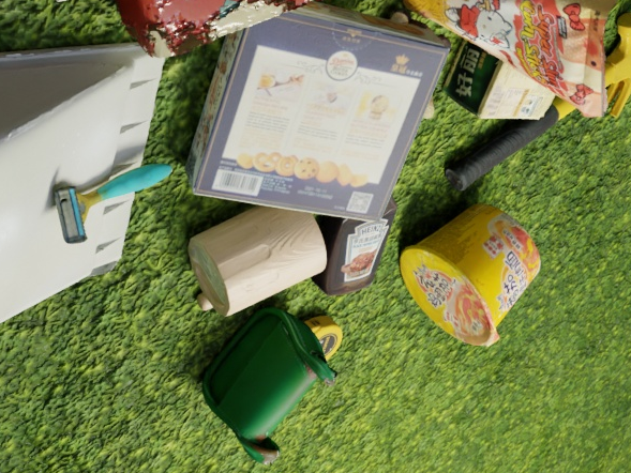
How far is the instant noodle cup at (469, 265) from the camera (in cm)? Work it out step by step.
Edges: (428, 316), (521, 225)
Physical size across the line of sight ≈ 14.9 cm
Size in pixels = √((521 − 428)² + (316 − 225)²) = 130 px
Focal length ≈ 980 px
Depth = focal length × physical size ÷ size in pixels = 980 × 14.9 ÷ 130 = 112.3 cm
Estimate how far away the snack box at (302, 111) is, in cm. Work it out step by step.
Edges: (208, 87), (415, 134)
Physical size across the line of sight ≈ 18.2 cm
Size in pixels = √((415 − 208)² + (134 − 87)²) = 212 px
Depth = focal length × physical size ÷ size in pixels = 980 × 18.2 ÷ 212 = 84.1 cm
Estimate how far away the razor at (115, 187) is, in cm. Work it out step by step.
Edges: (54, 203), (171, 171)
Physical size across the line of sight ≈ 9.5 cm
Size in pixels = √((171 − 54)² + (203 − 171)²) = 121 px
Depth = focal length × physical size ÷ size in pixels = 980 × 9.5 ÷ 121 = 76.9 cm
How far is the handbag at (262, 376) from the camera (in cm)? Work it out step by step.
Edges: (331, 320), (239, 442)
Physical size across the line of sight ≈ 15.6 cm
Size in pixels = √((331 − 239)² + (442 − 320)²) = 153 px
Depth = focal length × physical size ÷ size in pixels = 980 × 15.6 ÷ 153 = 99.9 cm
